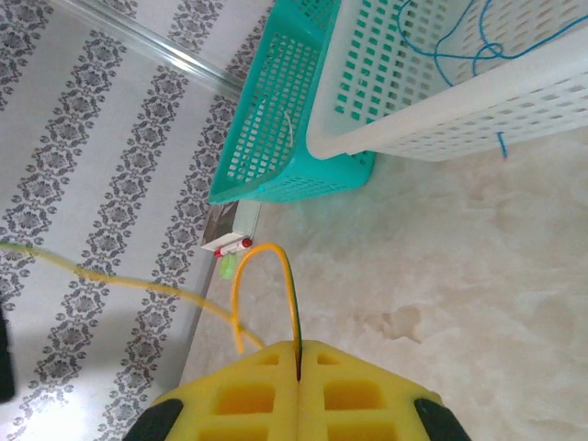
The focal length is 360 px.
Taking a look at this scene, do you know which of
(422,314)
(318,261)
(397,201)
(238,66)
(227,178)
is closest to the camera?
(422,314)

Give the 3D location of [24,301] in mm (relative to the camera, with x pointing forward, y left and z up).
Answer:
(626, 473, -136)

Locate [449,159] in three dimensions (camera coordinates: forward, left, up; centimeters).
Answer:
(29.0, -12.5, 5.2)

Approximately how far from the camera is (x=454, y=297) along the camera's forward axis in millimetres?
246

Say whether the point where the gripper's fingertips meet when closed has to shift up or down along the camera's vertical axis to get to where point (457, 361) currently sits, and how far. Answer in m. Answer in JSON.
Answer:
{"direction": "down", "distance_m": 0.052}

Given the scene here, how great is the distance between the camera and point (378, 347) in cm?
28.7

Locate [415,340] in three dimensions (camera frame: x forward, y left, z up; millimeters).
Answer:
(261, -88, -84)

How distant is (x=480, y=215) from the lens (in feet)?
0.818

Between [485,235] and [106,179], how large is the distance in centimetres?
68.9

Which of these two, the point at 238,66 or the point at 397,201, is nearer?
the point at 397,201

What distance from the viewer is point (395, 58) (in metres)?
0.307

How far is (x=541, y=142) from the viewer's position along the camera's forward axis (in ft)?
0.749

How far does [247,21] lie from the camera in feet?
2.153

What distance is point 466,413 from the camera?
21.2 cm

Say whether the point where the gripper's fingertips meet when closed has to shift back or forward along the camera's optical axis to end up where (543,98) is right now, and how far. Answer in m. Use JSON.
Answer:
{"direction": "forward", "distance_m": 0.074}

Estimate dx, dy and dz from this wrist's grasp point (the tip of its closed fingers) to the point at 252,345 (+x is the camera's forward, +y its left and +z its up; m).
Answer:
(0.383, 0.056, -0.125)

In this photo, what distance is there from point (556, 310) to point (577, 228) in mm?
46

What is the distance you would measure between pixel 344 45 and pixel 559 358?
0.859 ft

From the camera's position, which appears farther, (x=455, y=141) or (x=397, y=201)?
(x=397, y=201)

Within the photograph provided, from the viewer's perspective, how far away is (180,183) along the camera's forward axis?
778 mm

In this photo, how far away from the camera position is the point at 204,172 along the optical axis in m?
0.806

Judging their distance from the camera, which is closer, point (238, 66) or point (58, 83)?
point (58, 83)

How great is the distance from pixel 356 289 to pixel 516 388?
157mm

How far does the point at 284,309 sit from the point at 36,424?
0.532 meters

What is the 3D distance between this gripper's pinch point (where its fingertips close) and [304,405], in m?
0.032

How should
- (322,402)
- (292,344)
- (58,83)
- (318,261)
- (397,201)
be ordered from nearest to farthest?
(322,402), (292,344), (397,201), (318,261), (58,83)

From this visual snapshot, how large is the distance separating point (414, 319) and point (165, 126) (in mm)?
682
